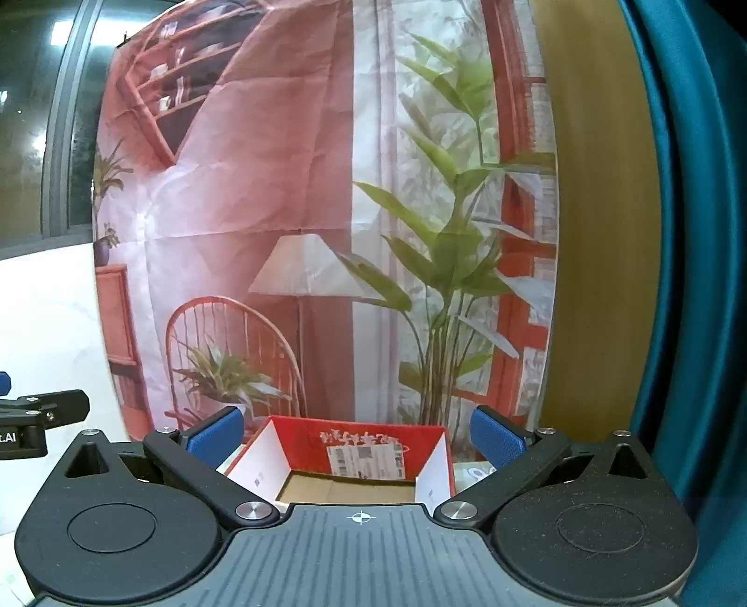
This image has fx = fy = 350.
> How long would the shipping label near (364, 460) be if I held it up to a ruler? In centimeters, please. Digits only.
13.3
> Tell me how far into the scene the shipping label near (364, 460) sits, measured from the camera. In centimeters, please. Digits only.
57.9
